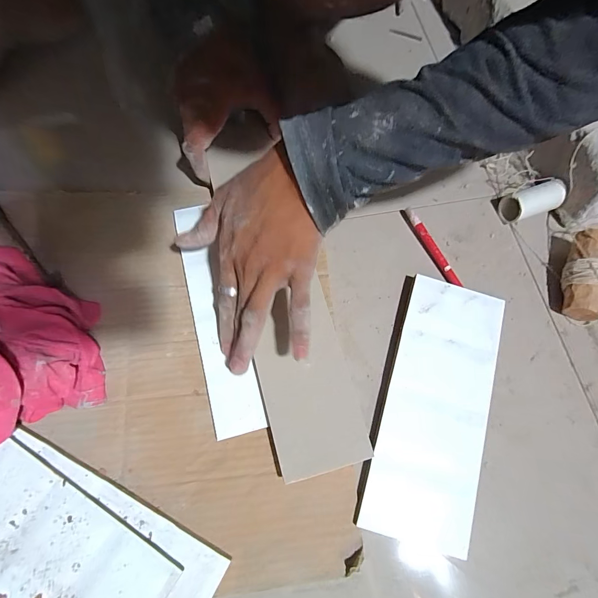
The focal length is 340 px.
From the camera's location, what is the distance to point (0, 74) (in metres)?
0.47

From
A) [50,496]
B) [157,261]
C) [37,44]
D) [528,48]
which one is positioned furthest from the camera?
[37,44]

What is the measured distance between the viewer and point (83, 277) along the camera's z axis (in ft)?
1.22

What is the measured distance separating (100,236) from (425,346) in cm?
37.1

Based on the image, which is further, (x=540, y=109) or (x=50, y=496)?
(x=50, y=496)

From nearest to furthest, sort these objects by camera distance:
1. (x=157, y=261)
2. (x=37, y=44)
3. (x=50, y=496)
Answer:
(x=50, y=496)
(x=157, y=261)
(x=37, y=44)

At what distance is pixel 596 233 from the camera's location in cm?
35.6

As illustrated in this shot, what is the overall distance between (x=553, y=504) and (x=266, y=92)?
0.51 meters

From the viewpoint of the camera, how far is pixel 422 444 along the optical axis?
0.975 ft

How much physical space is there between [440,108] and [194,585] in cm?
39.3

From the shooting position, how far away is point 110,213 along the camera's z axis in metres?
0.41

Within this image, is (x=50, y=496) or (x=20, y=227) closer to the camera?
(x=50, y=496)

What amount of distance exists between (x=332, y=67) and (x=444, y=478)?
0.48m

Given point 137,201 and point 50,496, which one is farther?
point 137,201

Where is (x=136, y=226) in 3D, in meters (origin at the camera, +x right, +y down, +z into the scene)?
(-0.181, -0.077, 0.400)

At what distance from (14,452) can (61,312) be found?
0.415 feet

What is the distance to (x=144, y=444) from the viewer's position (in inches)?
11.85

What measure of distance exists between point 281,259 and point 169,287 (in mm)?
153

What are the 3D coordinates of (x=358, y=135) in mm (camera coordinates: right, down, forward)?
(42, -111, 248)

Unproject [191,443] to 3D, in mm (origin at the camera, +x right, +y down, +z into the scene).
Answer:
(-98, 133, 301)

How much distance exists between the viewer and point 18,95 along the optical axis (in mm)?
487

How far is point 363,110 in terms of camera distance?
24.8 cm

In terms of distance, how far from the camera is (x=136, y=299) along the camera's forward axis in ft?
1.20
